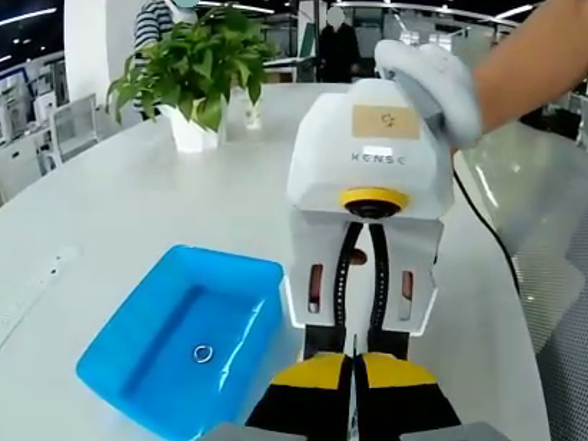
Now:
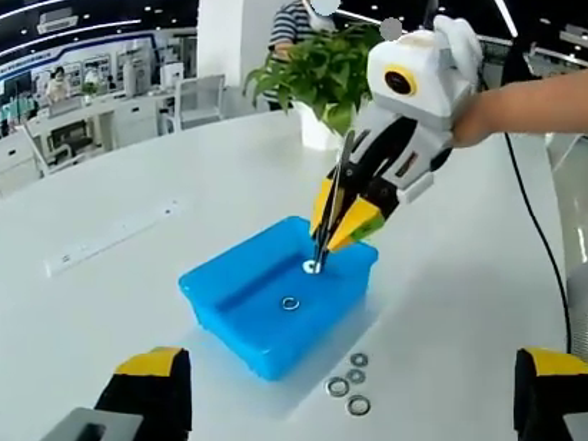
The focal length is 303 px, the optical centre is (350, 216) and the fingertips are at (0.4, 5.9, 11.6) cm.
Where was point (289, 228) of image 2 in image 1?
[175, 261]
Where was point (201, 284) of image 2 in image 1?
[100, 364]
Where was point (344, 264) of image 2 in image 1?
[248, 286]
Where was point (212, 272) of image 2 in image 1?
[108, 345]
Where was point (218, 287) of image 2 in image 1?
[119, 360]
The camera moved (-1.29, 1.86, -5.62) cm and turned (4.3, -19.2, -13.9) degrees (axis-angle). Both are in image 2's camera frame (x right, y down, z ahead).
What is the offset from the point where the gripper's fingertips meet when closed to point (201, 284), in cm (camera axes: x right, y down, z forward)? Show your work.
Match in image 1: (100, 364)
Lens distortion: too large to triangulate
Depth ~ 26.0 cm
Right of the camera ~ -14.3 cm
Down from the camera ~ 6.5 cm
Offset = (right, down, depth) - fingertips = (-14.3, 6.5, 26.0) - (0.4, 5.9, 11.6) = (-14.7, 0.6, 14.4) cm
If I closed now, would that point be between the fingertips? no
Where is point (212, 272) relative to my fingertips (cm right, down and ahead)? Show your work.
Match in image 1: (108, 345)
Lens distortion: too large to triangulate
Depth ~ 27.0 cm
Right of the camera ~ -13.5 cm
Down from the camera ~ 5.5 cm
Offset = (right, down, depth) - fingertips = (-13.5, 5.5, 27.0) - (0.4, 5.9, 11.6) = (-13.9, -0.4, 15.4) cm
If I closed now, would that point be between the fingertips? no
